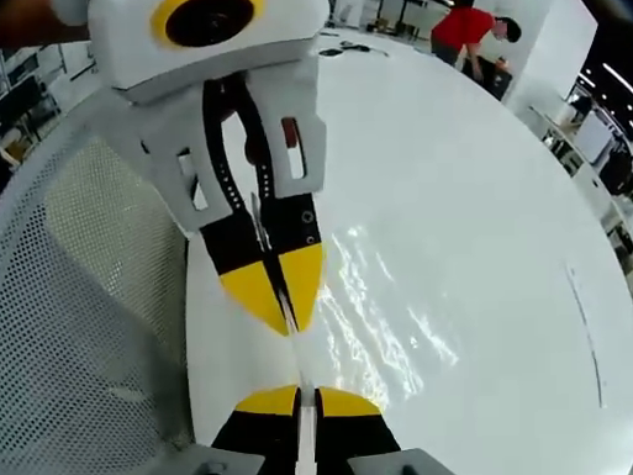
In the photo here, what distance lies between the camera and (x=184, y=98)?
0.220ft

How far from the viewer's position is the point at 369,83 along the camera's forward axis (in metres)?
0.554

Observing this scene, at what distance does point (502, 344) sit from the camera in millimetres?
212

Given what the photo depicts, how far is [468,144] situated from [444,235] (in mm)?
307

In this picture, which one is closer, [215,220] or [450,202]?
[215,220]

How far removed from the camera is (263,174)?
10.3 cm

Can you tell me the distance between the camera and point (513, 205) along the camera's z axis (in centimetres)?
36.6

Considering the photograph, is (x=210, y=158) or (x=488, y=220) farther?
(x=488, y=220)

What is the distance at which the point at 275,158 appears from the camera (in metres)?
0.095

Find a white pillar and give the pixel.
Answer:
(532, 32)

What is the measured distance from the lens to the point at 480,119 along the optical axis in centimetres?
60.4

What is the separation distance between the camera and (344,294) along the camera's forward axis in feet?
0.730

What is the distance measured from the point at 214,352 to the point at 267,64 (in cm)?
19.0

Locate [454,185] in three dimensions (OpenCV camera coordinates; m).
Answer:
(0.209, -0.082, 0.351)

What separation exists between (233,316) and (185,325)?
4.2 centimetres

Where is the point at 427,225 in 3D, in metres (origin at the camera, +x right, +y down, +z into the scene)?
(0.132, -0.017, 0.290)

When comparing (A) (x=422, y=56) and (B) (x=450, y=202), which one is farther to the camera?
(A) (x=422, y=56)

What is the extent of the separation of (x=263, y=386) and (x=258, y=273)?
0.361 ft
